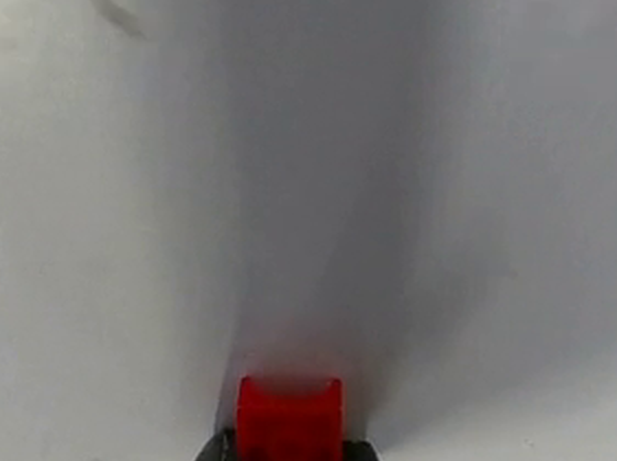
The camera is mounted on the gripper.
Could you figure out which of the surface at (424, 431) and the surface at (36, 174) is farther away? surface at (424, 431)
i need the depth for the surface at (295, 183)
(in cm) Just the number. 10.9
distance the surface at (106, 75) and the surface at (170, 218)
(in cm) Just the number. 2.1
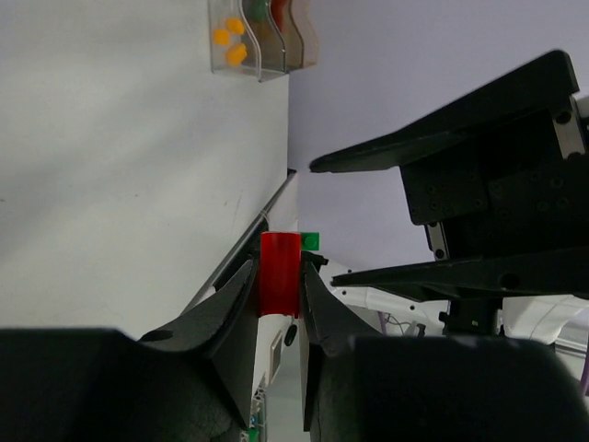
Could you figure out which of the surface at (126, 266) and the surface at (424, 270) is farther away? surface at (126, 266)
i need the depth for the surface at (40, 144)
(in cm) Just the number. 24.2
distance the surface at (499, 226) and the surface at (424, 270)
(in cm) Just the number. 5.6
